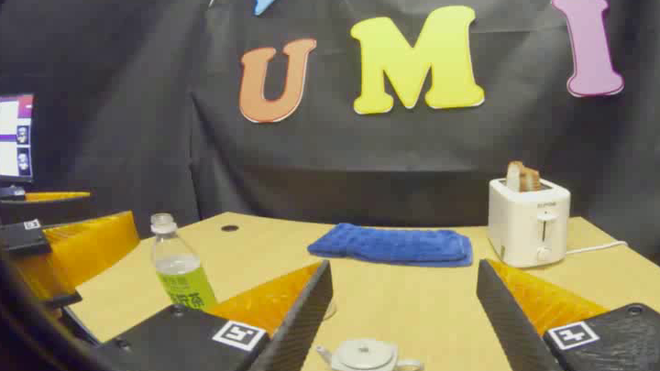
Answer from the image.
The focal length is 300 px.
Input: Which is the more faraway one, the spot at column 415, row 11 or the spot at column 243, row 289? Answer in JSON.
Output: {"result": "spot at column 415, row 11"}
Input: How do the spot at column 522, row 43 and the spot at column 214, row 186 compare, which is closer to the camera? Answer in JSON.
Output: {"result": "spot at column 522, row 43"}
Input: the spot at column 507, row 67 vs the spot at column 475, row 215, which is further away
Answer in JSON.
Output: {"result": "spot at column 475, row 215"}
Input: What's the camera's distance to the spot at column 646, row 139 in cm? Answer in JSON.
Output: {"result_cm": 36.9}
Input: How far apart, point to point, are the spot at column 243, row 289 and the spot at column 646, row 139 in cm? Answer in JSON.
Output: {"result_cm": 93.5}
